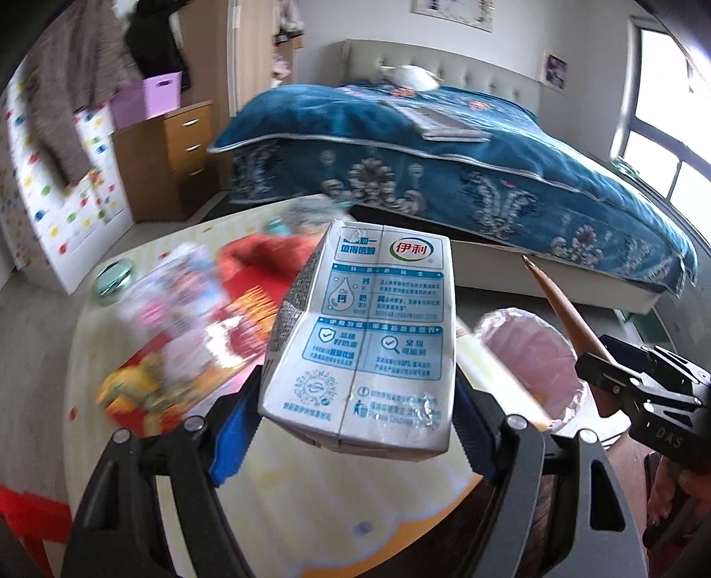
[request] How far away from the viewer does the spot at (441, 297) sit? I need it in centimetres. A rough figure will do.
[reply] ~11 centimetres
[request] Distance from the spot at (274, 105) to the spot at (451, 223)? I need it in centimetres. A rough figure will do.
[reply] ~46 centimetres
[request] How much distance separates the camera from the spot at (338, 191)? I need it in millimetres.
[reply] ~564 millimetres
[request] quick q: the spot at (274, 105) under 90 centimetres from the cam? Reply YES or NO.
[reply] YES
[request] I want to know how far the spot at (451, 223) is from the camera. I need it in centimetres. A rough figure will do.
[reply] ~59 centimetres
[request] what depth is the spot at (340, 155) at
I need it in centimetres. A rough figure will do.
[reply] ~50 centimetres
